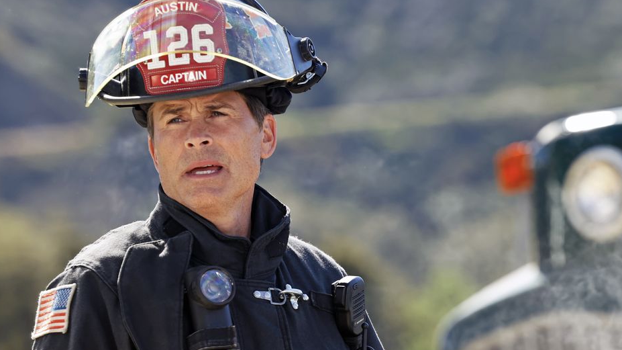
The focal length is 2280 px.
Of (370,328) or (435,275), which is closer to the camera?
(370,328)

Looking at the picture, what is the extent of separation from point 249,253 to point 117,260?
40 centimetres

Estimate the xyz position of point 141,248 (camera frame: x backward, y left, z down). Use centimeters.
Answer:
(-499, 37, 16)

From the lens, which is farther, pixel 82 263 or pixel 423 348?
pixel 423 348

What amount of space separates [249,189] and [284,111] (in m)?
0.66

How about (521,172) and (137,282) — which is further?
(521,172)

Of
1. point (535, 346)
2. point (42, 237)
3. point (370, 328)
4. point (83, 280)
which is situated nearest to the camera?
point (83, 280)

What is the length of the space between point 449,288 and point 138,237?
191 feet

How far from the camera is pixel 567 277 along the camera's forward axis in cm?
1249

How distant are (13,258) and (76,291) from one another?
28.8 m

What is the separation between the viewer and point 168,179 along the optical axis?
5.25m

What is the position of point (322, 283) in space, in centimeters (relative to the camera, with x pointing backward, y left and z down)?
(-563, -3, 27)

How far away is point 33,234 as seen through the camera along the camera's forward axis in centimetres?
3881

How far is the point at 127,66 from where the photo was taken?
520 cm

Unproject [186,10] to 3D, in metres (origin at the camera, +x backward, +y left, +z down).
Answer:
(-5.27, 0.29, -0.38)

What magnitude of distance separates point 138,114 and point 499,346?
749cm

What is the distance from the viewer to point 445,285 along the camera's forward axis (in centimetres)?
6341

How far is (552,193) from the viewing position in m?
12.9

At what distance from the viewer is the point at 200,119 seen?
17.3 ft

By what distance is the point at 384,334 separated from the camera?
144ft

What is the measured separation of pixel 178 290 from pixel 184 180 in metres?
0.38

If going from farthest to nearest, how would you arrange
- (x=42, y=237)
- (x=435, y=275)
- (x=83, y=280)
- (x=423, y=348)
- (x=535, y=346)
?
(x=435, y=275) → (x=423, y=348) → (x=42, y=237) → (x=535, y=346) → (x=83, y=280)

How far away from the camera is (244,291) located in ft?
17.0
